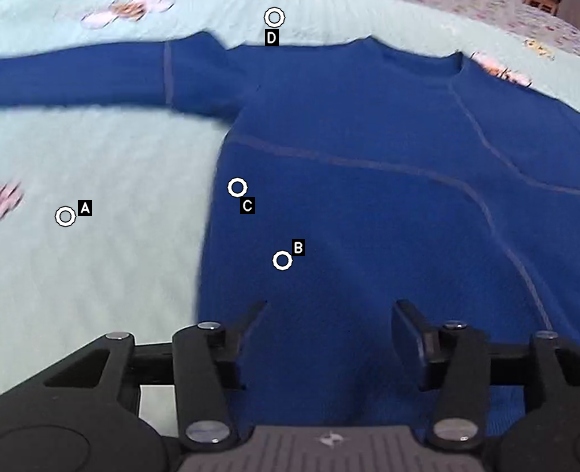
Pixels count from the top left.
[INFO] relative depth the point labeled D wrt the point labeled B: 0.30 meters
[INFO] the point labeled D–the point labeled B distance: 0.42 meters
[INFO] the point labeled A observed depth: 0.21 meters
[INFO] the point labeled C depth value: 0.24 meters
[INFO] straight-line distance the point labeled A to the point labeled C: 0.10 meters
